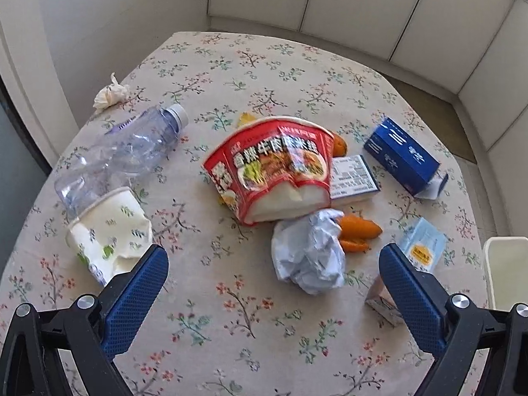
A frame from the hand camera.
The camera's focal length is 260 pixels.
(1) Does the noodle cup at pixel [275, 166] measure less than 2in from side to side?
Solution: No
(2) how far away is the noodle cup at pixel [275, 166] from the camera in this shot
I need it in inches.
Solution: 9.1in
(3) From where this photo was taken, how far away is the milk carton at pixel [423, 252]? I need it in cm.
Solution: 24.4cm
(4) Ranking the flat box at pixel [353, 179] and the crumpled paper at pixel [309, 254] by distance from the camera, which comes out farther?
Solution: The flat box
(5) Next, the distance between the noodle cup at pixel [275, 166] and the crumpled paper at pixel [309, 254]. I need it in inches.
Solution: 3.3in
